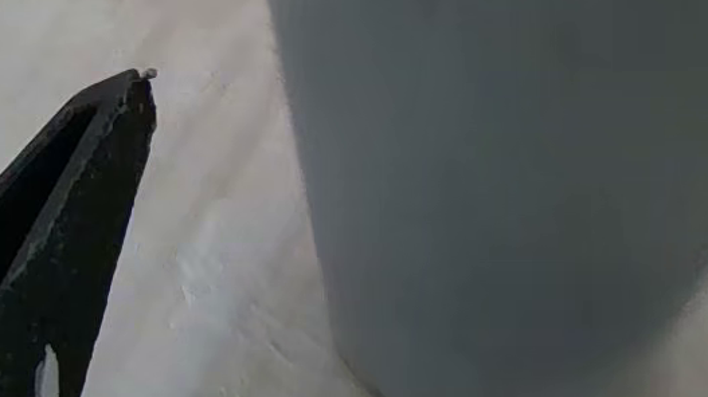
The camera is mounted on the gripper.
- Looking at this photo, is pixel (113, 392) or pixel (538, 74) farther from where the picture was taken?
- Pixel (113, 392) lies farther out.
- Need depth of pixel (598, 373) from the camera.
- It's about 13.5 cm away.
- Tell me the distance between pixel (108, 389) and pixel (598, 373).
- I'd say 8.4 cm.
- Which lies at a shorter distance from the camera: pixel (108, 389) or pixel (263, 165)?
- Pixel (108, 389) is nearer the lens.
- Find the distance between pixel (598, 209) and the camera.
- 9.9 cm.
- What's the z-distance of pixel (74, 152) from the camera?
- It's roughly 11.4 cm from the lens.
